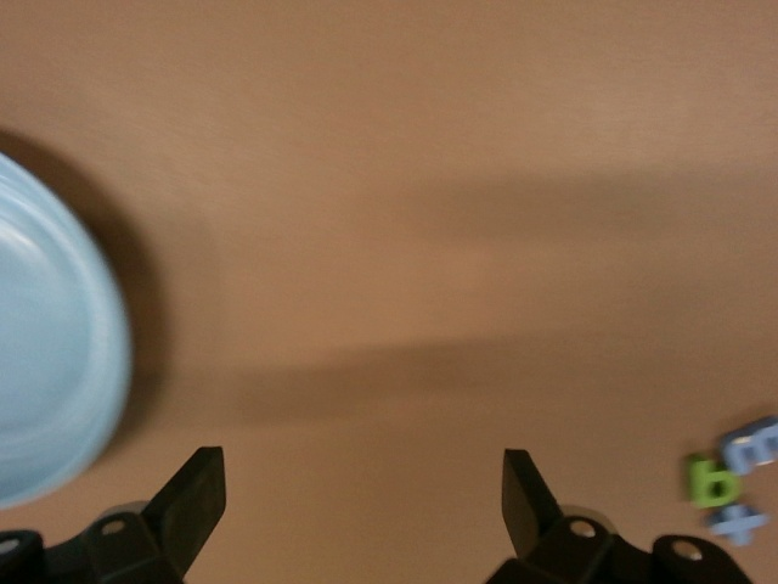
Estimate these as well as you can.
Toward the blue plate at (63, 321) in the image: is the blue plus-shaped letter moved up or down? Answer: Up
In the wrist camera image, does the blue plus-shaped letter need to be moved right or left to be at the blue plate at (63, 321)? Answer: Left
